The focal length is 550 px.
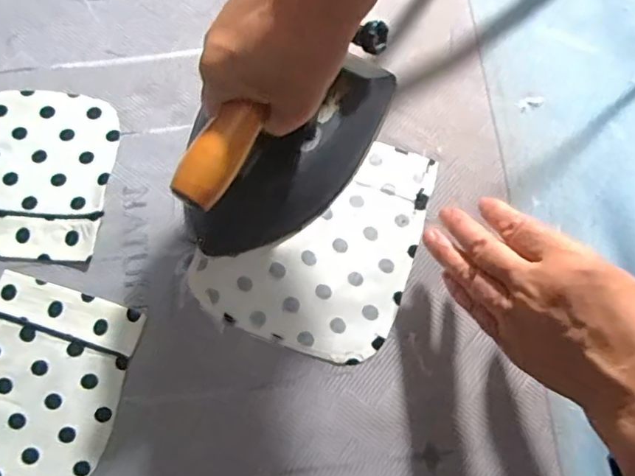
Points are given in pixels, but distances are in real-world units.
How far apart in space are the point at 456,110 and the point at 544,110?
6.8 cm

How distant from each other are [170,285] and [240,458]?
0.133 m

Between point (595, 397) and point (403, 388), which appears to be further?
point (403, 388)

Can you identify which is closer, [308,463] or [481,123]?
[308,463]

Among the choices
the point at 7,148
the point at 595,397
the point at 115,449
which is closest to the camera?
the point at 595,397

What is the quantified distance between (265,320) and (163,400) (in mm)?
92

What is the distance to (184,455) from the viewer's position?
385 millimetres

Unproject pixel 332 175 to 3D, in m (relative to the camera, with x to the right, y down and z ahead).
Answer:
(0.011, -0.047, 0.410)

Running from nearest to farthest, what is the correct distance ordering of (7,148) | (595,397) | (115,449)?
(595,397) → (115,449) → (7,148)

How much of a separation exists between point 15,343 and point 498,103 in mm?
414

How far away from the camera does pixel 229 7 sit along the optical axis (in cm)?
32.2

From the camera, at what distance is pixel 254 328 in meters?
0.406

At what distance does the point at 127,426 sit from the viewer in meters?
0.390

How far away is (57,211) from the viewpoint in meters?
0.417

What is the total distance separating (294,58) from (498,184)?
0.689 ft

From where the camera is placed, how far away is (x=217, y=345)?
403 millimetres

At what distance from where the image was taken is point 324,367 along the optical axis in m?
0.404

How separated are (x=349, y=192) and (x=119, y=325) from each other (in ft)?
0.655

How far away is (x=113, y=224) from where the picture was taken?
0.418 metres

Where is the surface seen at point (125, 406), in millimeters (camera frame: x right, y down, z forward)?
(-137, 120, 392)

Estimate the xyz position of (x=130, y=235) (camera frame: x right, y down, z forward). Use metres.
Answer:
(-0.144, -0.002, 0.419)

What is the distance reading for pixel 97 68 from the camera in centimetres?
44.4
